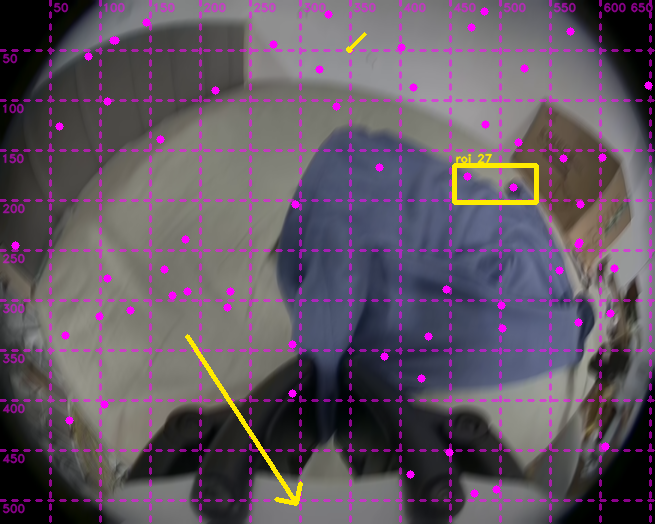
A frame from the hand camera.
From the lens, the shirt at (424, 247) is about 16.1 centimetres away.
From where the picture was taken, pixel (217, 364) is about 9.7 centimetres away.
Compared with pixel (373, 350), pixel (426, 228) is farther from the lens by 6.0 centimetres.
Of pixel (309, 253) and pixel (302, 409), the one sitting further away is pixel (309, 253).
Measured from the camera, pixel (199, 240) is 14.0 centimetres away.
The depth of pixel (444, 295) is 13.2 centimetres.
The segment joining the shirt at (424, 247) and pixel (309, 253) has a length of 10.3 centimetres.
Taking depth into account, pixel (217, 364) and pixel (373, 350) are 10.0 centimetres apart.
